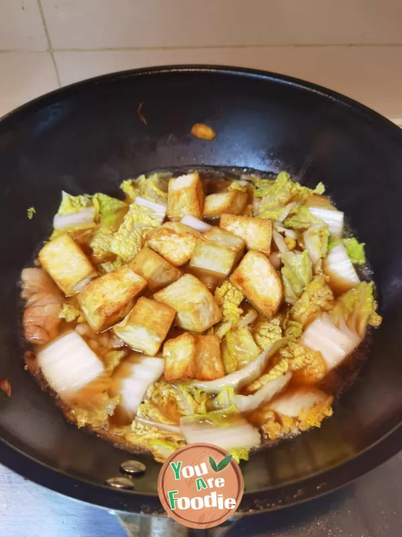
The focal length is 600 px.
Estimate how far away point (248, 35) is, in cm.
40.1
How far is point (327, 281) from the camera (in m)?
0.38
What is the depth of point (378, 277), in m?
0.38
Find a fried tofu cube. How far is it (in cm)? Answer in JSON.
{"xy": [110, 297], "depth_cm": 34.7}
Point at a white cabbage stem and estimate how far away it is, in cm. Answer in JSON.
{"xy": [242, 372], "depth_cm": 33.0}
